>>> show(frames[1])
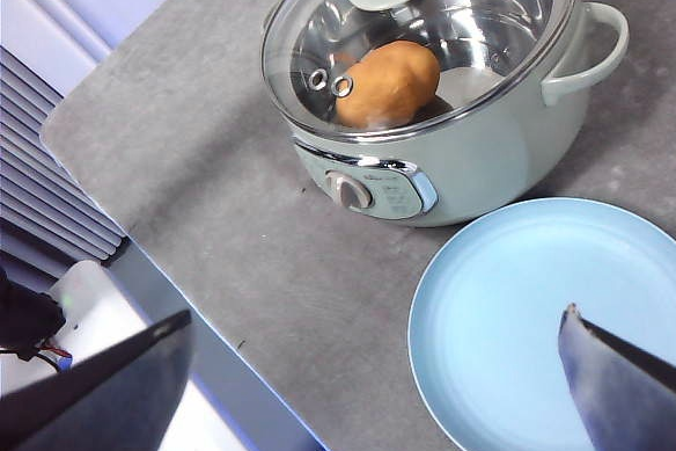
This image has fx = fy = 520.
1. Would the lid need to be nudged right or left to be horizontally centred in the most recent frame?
left
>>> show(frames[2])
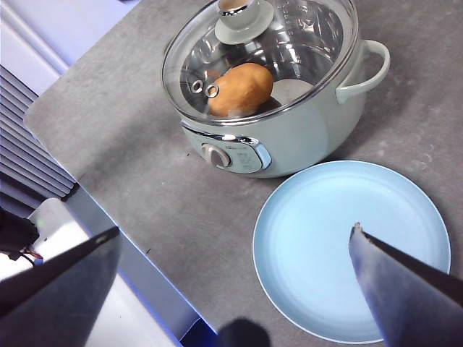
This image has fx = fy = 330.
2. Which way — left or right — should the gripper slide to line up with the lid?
right
